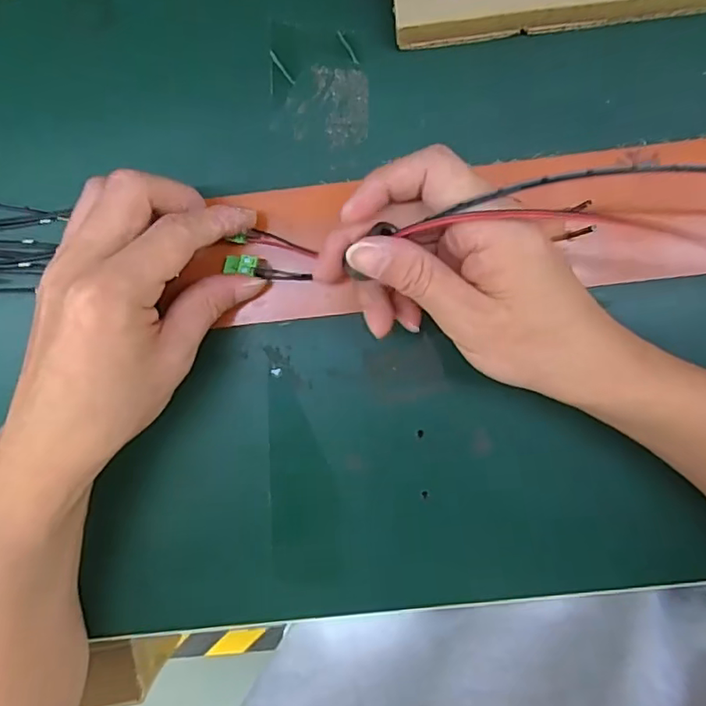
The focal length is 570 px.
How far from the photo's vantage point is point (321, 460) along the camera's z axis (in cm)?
33.1

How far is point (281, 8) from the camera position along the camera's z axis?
30.7 cm

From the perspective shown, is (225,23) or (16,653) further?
(225,23)

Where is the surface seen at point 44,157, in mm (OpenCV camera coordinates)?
(-176, -111, 317)

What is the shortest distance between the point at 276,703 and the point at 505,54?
366 millimetres

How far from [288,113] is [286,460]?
0.20 meters

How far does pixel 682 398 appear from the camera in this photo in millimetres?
256

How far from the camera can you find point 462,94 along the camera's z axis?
31.0 centimetres

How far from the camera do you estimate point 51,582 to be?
0.28 m

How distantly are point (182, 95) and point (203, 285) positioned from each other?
0.12 meters

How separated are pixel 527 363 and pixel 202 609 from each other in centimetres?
23.7

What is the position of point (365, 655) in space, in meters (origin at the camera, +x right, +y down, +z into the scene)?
(0.007, 0.169, 0.331)

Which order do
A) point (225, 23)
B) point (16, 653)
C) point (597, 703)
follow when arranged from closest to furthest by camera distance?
1. point (597, 703)
2. point (16, 653)
3. point (225, 23)

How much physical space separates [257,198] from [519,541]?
23.2 centimetres

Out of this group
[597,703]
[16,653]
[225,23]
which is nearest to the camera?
[597,703]

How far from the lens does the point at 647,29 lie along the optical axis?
30.3 centimetres

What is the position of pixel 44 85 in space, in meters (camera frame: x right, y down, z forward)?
(-0.177, -0.153, 0.315)

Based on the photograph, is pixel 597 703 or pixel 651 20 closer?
pixel 597 703

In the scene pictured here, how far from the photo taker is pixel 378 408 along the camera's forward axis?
32.8 centimetres

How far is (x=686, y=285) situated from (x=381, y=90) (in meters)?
0.20

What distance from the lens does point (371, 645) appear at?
33.7 centimetres

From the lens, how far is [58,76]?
0.32 metres
